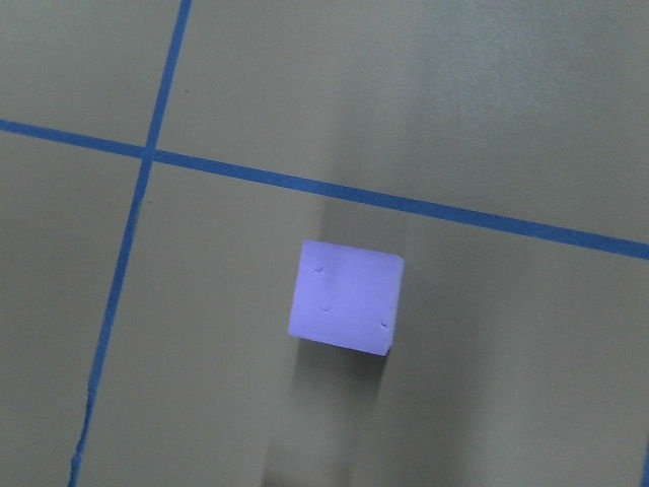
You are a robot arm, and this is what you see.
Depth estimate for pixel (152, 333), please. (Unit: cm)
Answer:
37.5 centimeters
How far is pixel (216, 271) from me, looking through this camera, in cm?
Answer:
36.8 centimeters
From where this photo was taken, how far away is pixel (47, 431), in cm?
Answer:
38.8 centimeters
